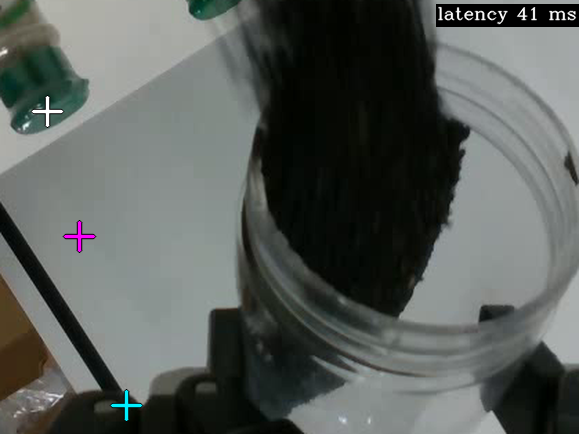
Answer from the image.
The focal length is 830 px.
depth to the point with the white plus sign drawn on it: 0.35 meters
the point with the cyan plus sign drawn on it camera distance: 0.14 meters
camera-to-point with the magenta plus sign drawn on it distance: 1.07 meters
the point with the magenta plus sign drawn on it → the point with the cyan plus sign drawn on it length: 0.97 meters
